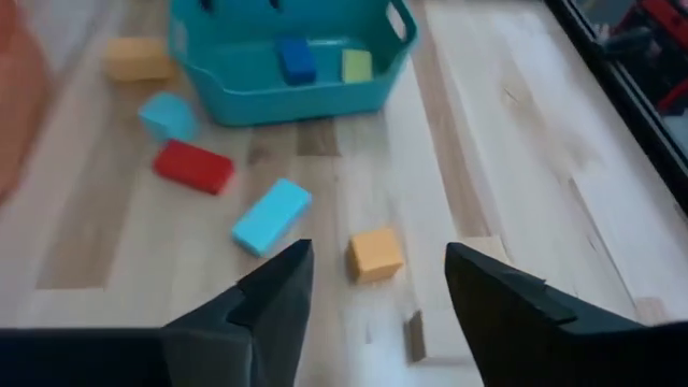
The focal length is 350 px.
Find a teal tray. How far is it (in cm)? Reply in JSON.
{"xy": [290, 59], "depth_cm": 35.6}
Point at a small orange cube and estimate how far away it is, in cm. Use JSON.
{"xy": [375, 255], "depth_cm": 24.1}
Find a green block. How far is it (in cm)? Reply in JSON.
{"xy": [357, 66], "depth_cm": 36.7}
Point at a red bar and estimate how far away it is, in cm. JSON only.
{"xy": [192, 167], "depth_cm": 28.1}
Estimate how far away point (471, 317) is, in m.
0.088
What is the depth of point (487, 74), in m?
0.409
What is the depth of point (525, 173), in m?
0.330
